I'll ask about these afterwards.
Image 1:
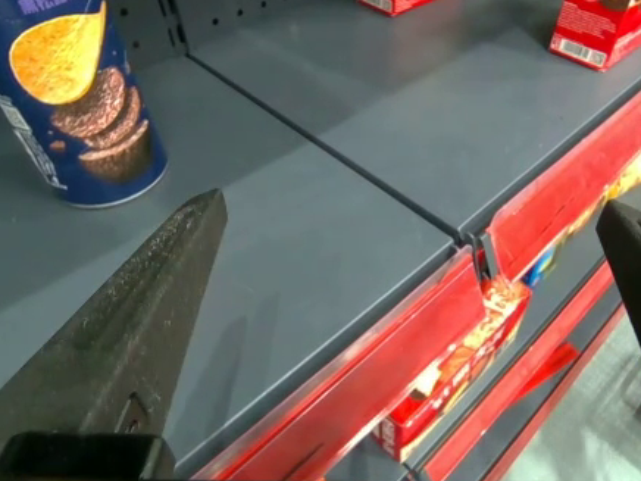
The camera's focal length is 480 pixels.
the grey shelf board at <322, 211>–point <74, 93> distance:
0.137 m
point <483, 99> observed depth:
0.342 m
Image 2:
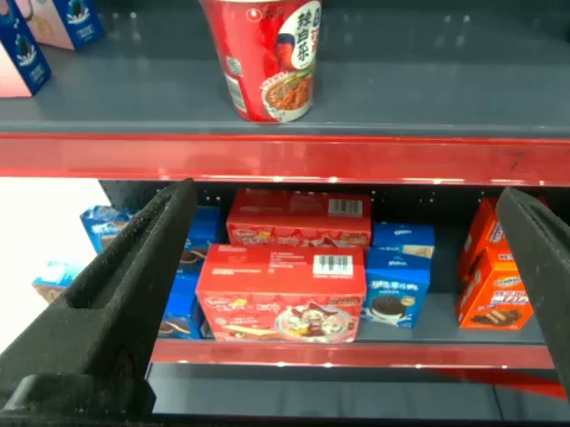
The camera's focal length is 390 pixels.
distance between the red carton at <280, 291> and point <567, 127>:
0.366 m
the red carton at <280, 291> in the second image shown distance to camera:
0.518 m
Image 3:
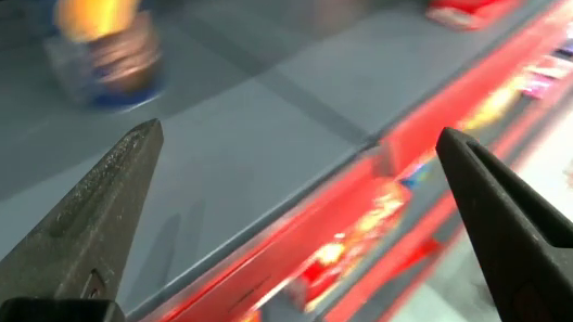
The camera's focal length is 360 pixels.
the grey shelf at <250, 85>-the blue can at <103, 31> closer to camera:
the blue can
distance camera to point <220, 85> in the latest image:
0.311 m
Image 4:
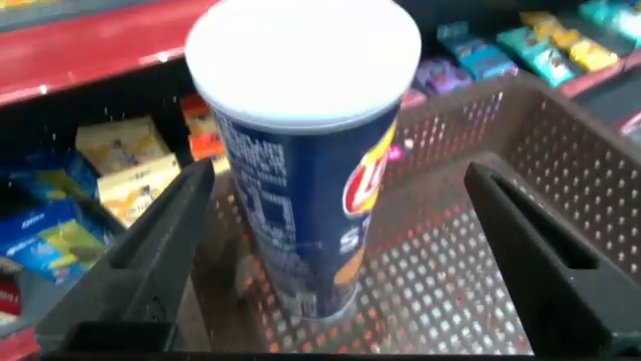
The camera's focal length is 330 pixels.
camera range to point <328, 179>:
0.106 m
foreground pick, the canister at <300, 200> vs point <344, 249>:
the canister at <300, 200>
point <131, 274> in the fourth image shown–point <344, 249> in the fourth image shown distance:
0.102 m
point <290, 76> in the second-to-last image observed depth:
0.317 m
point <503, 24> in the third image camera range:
0.386 m
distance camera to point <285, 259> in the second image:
0.556 m
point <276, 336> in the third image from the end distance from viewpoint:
0.593 m
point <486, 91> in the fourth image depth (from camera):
0.296 m
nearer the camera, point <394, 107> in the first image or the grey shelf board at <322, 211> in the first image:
the grey shelf board at <322, 211> in the first image
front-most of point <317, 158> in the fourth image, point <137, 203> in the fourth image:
point <317, 158> in the fourth image
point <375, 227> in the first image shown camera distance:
0.265 m
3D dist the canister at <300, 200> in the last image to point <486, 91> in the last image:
0.258 m
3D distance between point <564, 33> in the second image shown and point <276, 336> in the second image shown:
0.557 m
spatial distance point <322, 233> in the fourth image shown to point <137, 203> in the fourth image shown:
0.429 m
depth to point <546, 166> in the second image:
0.319 m
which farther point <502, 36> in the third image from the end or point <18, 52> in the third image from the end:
point <502, 36> in the third image from the end
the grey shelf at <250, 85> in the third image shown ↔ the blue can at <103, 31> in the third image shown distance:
0.123 m
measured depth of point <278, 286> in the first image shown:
0.245 m
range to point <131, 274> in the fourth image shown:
0.070 m
